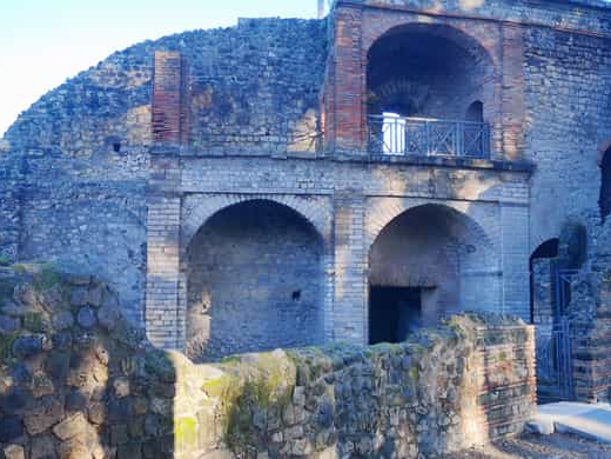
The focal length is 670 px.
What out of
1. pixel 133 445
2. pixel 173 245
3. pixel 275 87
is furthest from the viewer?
pixel 275 87

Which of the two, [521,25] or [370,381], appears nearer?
[370,381]

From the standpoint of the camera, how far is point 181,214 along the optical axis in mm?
11840

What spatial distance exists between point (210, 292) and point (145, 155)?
299cm

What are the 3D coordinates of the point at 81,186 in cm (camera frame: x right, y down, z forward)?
(-441, -85, 1327)

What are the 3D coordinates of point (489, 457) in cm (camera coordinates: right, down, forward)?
(178, 220, 652)

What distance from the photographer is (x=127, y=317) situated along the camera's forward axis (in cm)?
384

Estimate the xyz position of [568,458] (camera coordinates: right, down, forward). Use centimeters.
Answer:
(262, 228, 671)

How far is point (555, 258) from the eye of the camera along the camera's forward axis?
1205 cm

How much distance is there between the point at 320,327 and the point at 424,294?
107 inches

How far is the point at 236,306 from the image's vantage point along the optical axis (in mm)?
13073

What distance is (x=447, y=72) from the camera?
49.4 feet

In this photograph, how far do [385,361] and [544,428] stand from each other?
297cm

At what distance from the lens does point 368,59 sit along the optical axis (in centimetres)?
1507

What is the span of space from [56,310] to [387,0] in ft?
36.3

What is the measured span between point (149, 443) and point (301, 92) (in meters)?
11.0

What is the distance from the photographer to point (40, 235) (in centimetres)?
1328

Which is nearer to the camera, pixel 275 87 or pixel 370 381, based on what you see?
pixel 370 381

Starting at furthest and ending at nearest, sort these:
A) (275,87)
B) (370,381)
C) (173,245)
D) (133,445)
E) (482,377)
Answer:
1. (275,87)
2. (173,245)
3. (482,377)
4. (370,381)
5. (133,445)

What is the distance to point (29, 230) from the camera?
13299 millimetres

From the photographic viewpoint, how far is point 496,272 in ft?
42.4

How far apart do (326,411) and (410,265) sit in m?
9.08

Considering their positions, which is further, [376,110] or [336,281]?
[376,110]
